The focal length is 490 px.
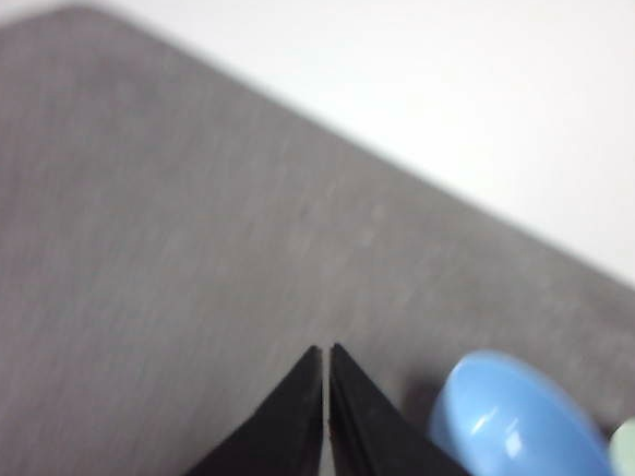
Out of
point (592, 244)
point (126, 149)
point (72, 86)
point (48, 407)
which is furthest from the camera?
point (592, 244)

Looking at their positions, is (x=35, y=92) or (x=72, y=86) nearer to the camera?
(x=35, y=92)

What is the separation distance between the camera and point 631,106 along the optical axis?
68.8cm

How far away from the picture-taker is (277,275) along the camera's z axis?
0.401 metres

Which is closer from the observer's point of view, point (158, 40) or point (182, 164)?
point (182, 164)

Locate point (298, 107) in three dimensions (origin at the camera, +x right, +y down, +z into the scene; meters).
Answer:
(-0.027, -0.186, 0.710)

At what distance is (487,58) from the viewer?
0.660 meters

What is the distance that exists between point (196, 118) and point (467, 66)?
1.204 feet

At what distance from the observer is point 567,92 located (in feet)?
2.233

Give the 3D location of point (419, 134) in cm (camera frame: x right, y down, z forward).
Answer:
(15.0, -15.2, 72.6)

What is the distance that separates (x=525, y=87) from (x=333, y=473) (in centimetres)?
59.2

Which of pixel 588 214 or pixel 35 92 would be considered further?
pixel 588 214

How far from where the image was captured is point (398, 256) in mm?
531

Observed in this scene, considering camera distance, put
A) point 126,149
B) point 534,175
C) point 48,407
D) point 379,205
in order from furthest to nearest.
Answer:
point 534,175
point 379,205
point 126,149
point 48,407

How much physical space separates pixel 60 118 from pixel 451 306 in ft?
1.307

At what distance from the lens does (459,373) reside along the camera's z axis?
0.333 metres

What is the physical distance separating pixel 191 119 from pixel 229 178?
0.107 m

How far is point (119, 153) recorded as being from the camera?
428 millimetres

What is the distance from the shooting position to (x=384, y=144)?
73.7cm

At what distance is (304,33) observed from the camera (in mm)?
656

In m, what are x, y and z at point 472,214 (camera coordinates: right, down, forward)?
(0.237, -0.036, 0.752)

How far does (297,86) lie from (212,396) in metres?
0.510

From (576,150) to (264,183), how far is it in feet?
1.615
